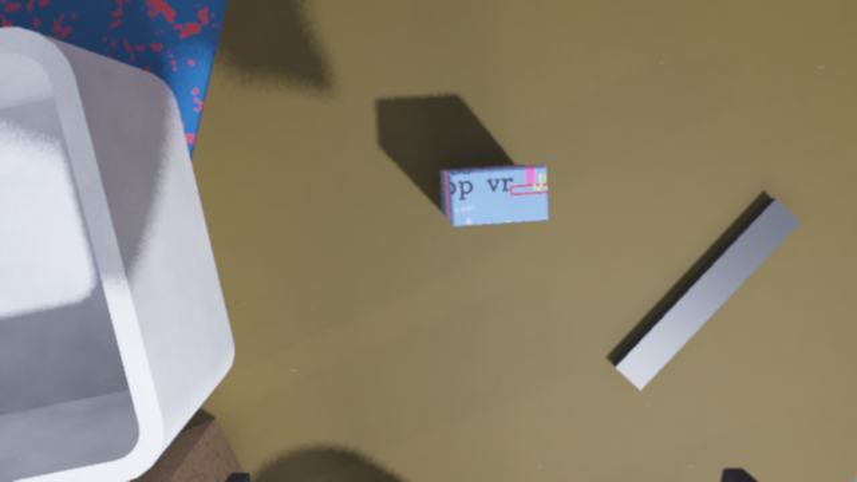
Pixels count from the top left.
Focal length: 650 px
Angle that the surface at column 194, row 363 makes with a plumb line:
0°
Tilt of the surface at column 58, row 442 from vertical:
0°
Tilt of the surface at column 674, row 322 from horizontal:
0°
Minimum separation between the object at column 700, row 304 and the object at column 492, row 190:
8 cm
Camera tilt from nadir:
7°
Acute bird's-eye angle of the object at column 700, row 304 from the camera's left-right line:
48°
